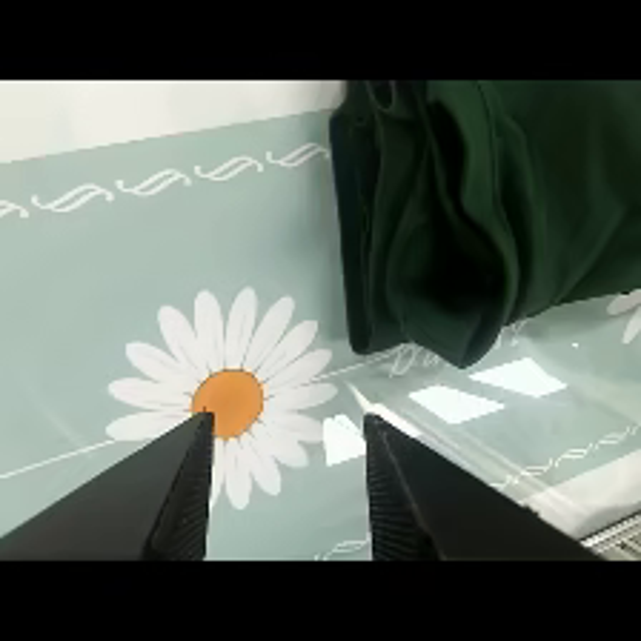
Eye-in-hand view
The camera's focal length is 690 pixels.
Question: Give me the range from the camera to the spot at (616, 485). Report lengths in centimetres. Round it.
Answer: Around 48 cm.

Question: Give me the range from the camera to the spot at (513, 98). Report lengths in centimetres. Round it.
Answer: Around 33 cm.

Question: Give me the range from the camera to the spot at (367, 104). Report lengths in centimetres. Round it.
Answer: Around 32 cm.

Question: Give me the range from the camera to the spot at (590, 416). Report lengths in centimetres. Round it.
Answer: Around 45 cm.

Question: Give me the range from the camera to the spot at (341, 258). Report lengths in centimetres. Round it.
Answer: Around 34 cm.

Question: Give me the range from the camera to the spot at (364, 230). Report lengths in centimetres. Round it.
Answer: Around 34 cm.

